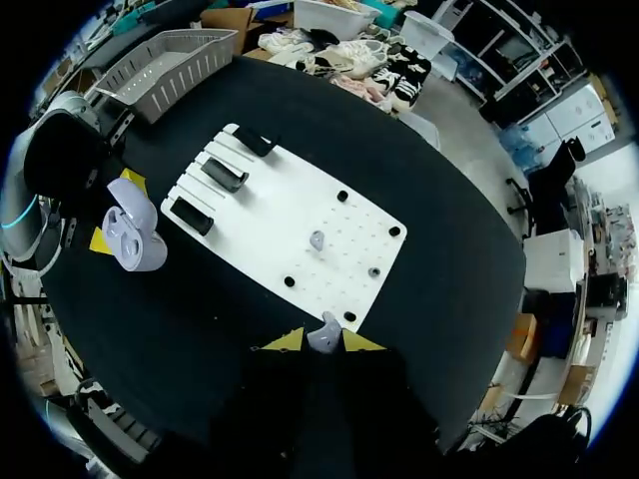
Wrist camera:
<question>Between the surface at (435, 185) and the surface at (438, 266), what's the distance? No need to be exact.</question>
<answer>It's about 14 cm.</answer>
<question>Between the surface at (367, 86) and the surface at (329, 210), what's the distance? No need to be exact.</question>
<answer>It's about 59 cm.</answer>
<question>Between the surface at (255, 343) and the surface at (490, 217), what's the distance? No need to be exact.</question>
<answer>It's about 47 cm.</answer>
<question>The surface at (255, 343) is how far from the camera? No need to be exact.</question>
<answer>Estimated at 22 cm.</answer>
<question>What is the depth value of the surface at (490, 217)? No need to be exact.</question>
<answer>Somewhere near 33 cm.</answer>
